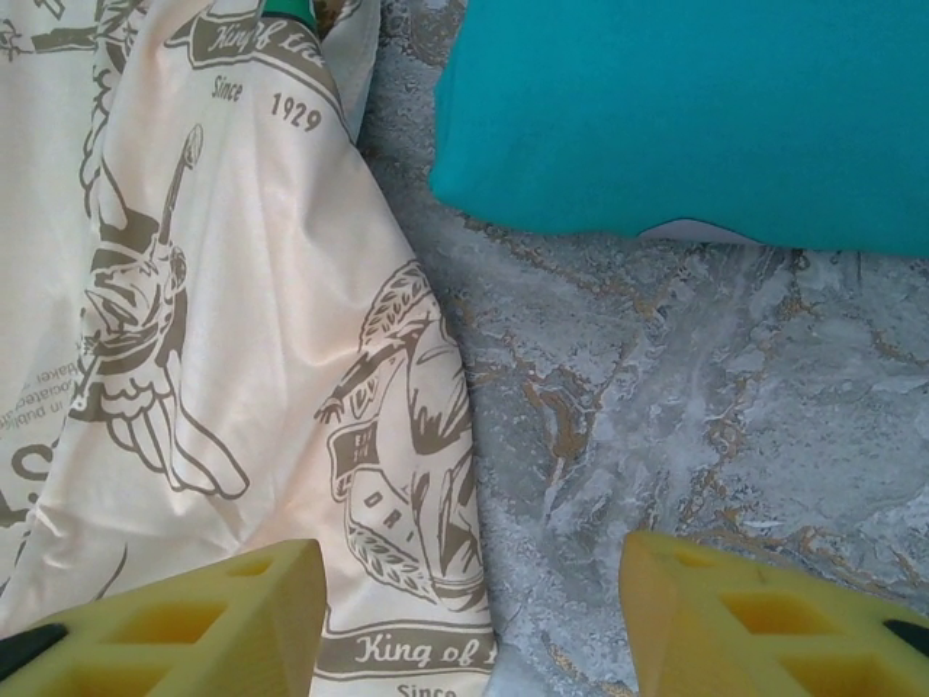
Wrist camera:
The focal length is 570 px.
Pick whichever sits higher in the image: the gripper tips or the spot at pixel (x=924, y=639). the gripper tips
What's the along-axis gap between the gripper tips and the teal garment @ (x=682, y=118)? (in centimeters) 10 centimeters
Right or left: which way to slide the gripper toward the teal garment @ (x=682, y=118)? right
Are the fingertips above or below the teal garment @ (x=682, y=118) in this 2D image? below
